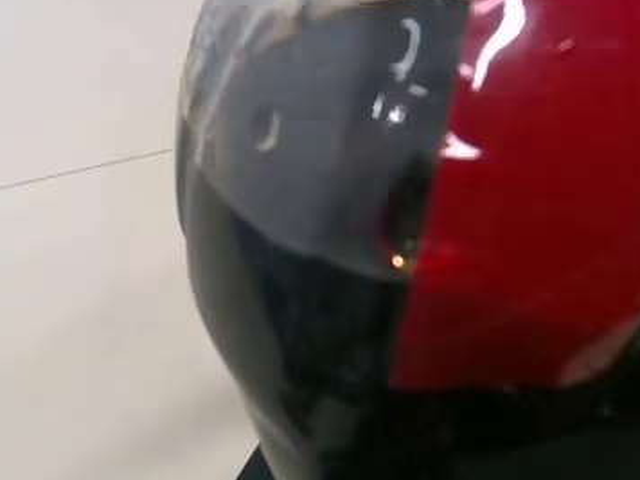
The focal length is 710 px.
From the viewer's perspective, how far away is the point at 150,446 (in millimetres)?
177

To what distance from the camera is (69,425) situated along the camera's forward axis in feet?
0.60

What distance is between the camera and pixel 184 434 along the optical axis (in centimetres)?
18.0

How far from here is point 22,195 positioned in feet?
0.91
